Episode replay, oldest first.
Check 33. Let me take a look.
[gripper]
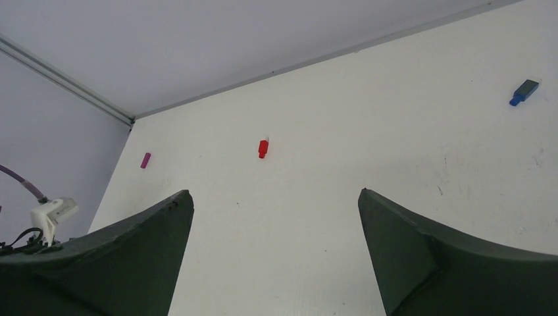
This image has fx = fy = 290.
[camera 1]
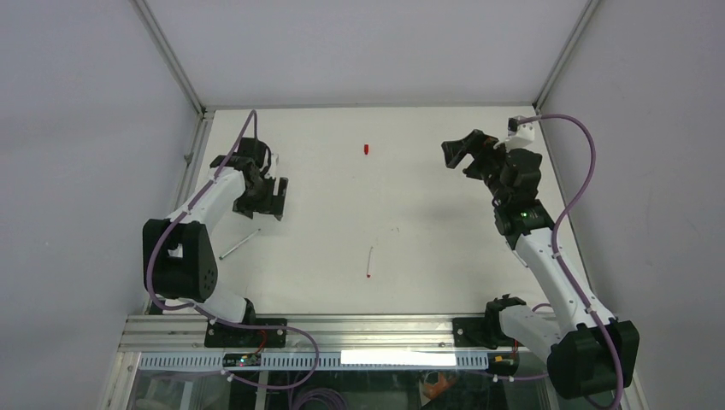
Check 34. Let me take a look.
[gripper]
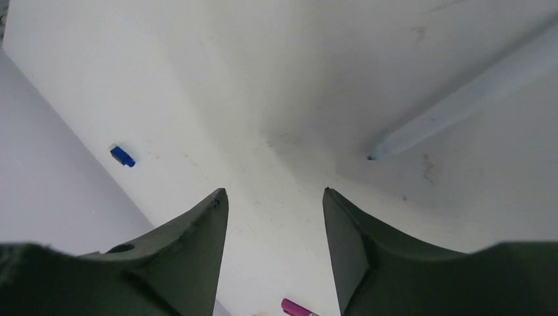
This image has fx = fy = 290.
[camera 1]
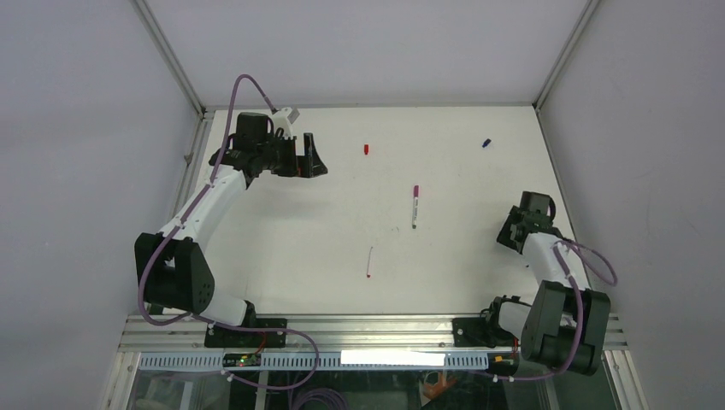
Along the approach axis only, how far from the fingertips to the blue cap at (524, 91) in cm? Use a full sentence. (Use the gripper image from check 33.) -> Looking down the gripper's axis, the fingertips are behind the blue cap at (524, 91) by 20.0 centimetres.
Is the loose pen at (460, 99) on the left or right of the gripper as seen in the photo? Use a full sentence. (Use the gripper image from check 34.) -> Compared with the jaws, the loose pen at (460, 99) is off to the right.
